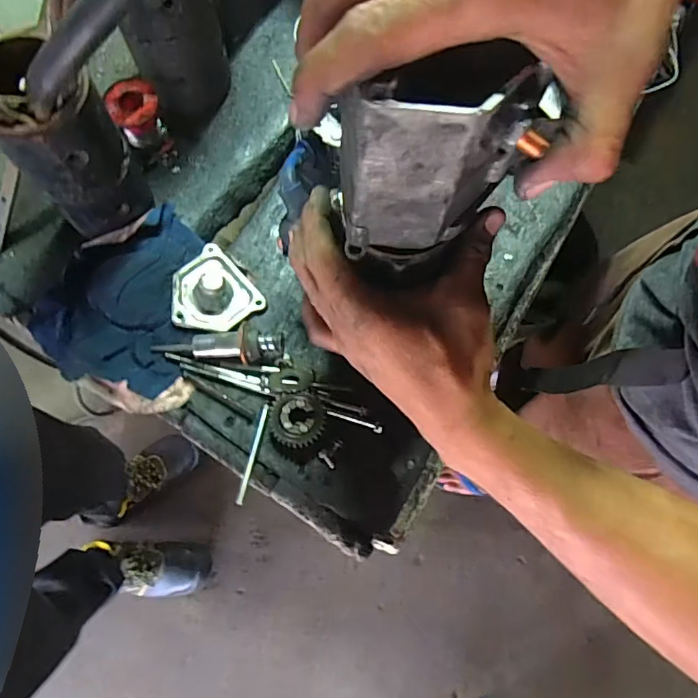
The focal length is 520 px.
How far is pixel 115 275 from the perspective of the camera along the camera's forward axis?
46.8cm

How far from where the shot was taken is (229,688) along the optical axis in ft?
3.779

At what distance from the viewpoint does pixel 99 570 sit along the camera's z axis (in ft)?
3.364

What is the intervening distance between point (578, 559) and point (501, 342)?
0.247 metres

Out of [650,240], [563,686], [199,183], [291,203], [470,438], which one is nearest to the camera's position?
[470,438]

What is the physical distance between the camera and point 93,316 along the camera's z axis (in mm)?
460

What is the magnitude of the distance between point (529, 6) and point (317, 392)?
339 millimetres

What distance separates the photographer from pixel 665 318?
44.3 cm

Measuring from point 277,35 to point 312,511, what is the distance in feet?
1.655

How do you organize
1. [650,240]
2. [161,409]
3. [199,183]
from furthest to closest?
[650,240]
[199,183]
[161,409]

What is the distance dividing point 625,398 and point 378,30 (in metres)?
0.402

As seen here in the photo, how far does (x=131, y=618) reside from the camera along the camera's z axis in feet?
3.781

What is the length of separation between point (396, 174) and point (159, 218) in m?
0.332

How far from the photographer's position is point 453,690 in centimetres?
113.2

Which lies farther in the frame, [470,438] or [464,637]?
[464,637]

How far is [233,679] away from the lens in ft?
3.794

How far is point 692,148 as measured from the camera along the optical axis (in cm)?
156.6

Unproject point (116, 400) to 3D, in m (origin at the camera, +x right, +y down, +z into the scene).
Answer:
(-0.199, 0.043, 0.445)

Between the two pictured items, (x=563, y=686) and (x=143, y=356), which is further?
(x=563, y=686)

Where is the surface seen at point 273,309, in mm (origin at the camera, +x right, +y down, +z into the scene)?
(-71, -39, 487)

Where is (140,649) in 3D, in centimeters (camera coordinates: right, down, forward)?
(-44.9, 63.8, 114.8)

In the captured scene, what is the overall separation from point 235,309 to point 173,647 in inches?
39.49

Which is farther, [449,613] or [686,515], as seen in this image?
[449,613]
